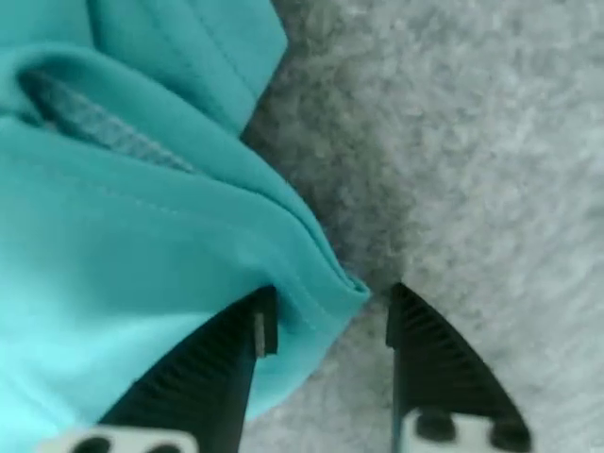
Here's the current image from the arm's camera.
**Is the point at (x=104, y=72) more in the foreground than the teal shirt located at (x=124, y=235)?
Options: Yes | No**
Yes

